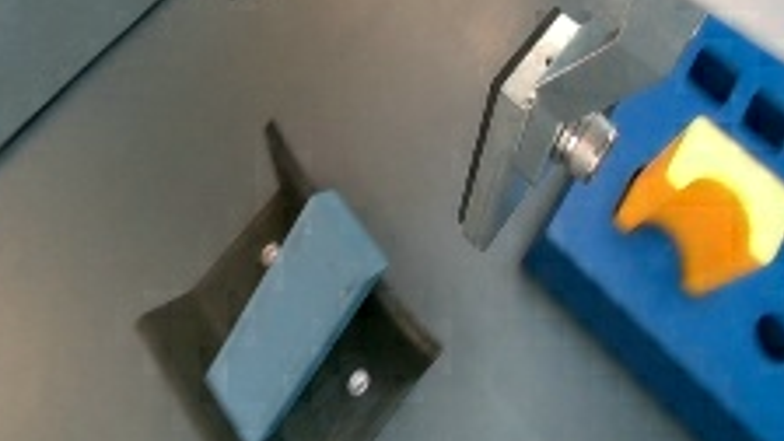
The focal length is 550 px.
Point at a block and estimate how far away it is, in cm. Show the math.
Position in the image: (327, 264)
Opposite edges: (253, 294), (331, 347)
Apparent size = √((331 − 253)² + (347 − 294)²) = 94 px
Real size ≈ 4.4 cm
Depth = focal length × real size ÷ apparent size = 550 × 4.4 ÷ 94 = 25.7 cm
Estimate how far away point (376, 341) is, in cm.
31.3
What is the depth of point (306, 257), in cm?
25.8
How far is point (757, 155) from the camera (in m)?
0.29
